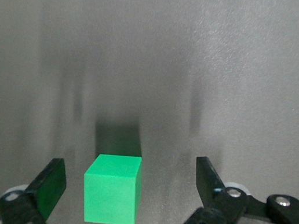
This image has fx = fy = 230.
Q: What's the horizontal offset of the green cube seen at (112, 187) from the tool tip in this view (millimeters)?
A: Approximately 11 millimeters to the left.
